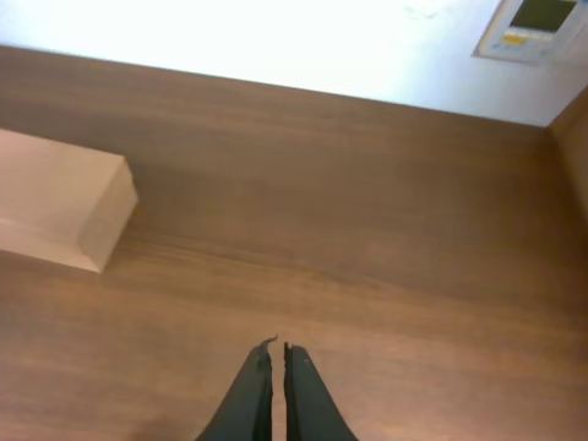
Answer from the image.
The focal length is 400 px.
Q1. What is the true 3D distance from pixel (48, 399) to pixel (316, 342) in cm?
A1. Roughly 32.7 cm.

Q2. What depth would a depth sensor at the camera report for pixel (377, 332) in cm?
A2. Roughly 54.2 cm.

Q3. Not the pixel distance, the real one: how far is pixel (1, 80) from pixel (287, 116) in cm?
A3. Roughly 54.1 cm.

Q4. what depth is pixel (287, 116) at
[cm]
A4. Roughly 75.5 cm.

Q5. For this image, determine the depth of pixel (339, 219). [cm]
A5. Roughly 63.8 cm.

Q6. Taking 18 cm as the threshold, is pixel (48, 399) beyond it from the camera? Reply YES or NO.
A6. YES.

Q7. Out of pixel (130, 414) and pixel (1, 80), which is closer in?
A7. Pixel (130, 414).

Q8. What distance separates pixel (316, 342) from the camera in cm?
A8. Roughly 52.5 cm.

